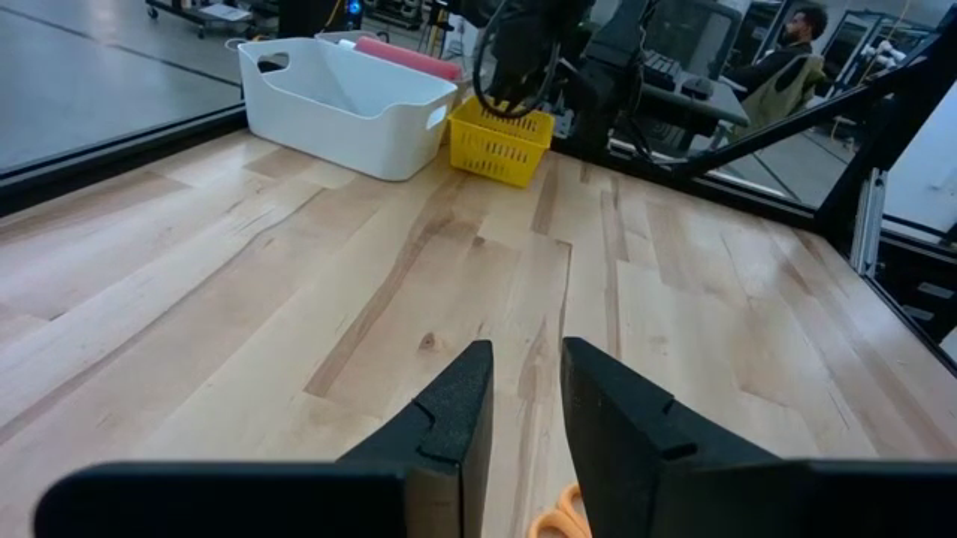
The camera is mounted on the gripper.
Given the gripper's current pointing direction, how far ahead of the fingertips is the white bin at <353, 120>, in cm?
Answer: Approximately 37.6 cm.
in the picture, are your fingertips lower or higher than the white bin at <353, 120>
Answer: The fingertips are lower in the picture.
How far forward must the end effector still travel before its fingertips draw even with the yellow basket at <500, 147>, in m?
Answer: I'd say 0.441 m.
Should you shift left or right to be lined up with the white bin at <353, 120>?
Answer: For the white bin at <353, 120>, it's left.
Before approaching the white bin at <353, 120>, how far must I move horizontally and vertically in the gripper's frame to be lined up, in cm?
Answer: Shift 13.2 cm left and 3.7 cm up.
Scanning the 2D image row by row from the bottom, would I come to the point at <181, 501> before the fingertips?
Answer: Yes.
